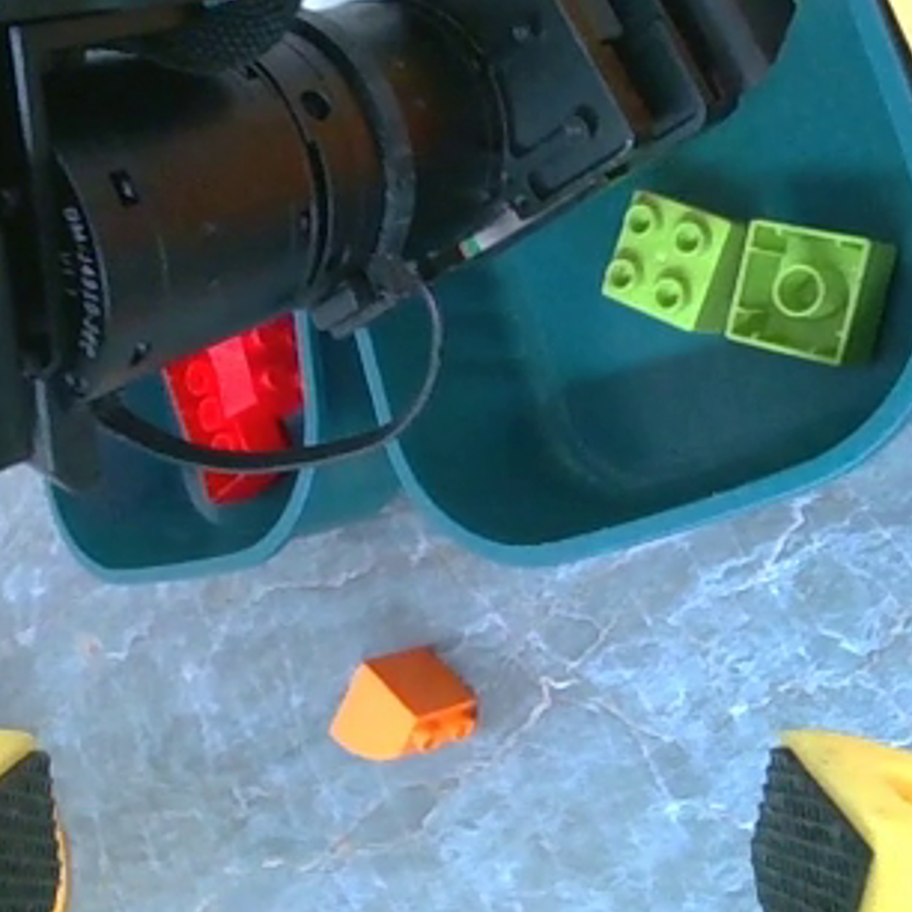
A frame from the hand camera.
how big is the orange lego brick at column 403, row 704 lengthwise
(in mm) 46
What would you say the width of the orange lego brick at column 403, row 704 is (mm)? 32
